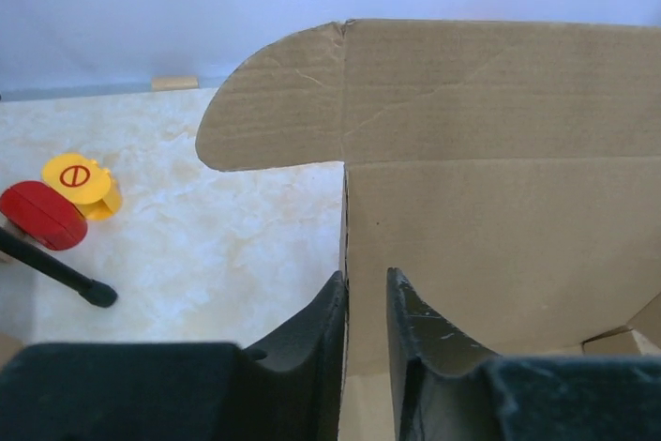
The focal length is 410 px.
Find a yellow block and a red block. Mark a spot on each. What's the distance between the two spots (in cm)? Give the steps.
Yellow block: pixel (73, 174), depth: about 36.3 cm
Red block: pixel (35, 206), depth: about 34.1 cm
Difference in the image plane: about 3.5 cm
Depth difference = 36.3 - 34.1 = 2.2 cm
Straight-line distance = sqrt(difference in the image plane^2 + depth difference^2) = sqrt(3.5^2 + 2.2^2) = 4.1 cm
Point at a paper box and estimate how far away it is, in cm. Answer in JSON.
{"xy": [545, 144], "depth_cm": 16.8}
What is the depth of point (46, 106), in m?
0.43
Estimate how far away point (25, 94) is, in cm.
43.7
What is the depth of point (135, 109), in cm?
44.6
